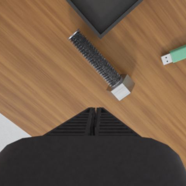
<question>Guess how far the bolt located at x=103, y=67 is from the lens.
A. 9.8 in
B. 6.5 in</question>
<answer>A</answer>
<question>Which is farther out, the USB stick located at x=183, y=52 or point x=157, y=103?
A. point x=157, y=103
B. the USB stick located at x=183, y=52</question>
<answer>A</answer>
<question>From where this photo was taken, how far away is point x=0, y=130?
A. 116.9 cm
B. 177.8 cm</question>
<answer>A</answer>
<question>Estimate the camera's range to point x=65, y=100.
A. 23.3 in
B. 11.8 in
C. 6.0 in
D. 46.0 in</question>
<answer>B</answer>
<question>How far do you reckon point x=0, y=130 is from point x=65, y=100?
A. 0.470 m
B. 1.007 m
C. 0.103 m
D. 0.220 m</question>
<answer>B</answer>
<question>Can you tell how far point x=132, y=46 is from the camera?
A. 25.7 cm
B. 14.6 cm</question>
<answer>A</answer>
